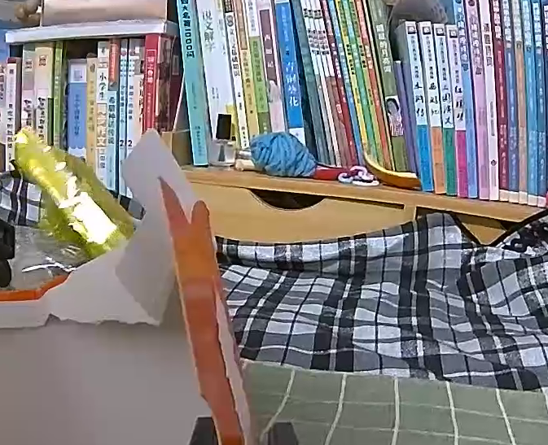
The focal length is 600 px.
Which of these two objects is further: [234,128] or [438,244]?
[234,128]

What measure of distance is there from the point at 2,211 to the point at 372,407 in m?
0.493

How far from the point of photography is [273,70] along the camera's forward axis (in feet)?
2.115

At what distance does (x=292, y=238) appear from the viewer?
58.3 centimetres

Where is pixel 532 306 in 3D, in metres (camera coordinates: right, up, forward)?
(0.226, -0.068, 0.492)

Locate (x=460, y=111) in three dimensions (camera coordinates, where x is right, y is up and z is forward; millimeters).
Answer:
(182, 110, 568)

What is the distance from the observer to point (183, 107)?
2.109 ft

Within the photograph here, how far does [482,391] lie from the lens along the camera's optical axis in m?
0.326

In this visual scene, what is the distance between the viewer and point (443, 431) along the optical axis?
0.283 meters

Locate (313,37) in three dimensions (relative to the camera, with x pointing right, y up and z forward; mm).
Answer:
(43, 201, 635)

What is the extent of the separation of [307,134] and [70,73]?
28.3 cm

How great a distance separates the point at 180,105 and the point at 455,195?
0.987ft

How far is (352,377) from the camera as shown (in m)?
0.343

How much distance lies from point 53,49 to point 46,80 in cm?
3.7

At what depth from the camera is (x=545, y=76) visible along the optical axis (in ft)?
1.859

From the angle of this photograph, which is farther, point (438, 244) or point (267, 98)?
point (267, 98)

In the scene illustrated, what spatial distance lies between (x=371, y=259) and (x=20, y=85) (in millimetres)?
444

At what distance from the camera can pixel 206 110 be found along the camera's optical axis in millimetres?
647

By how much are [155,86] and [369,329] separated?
340 millimetres

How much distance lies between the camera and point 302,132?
0.650 meters
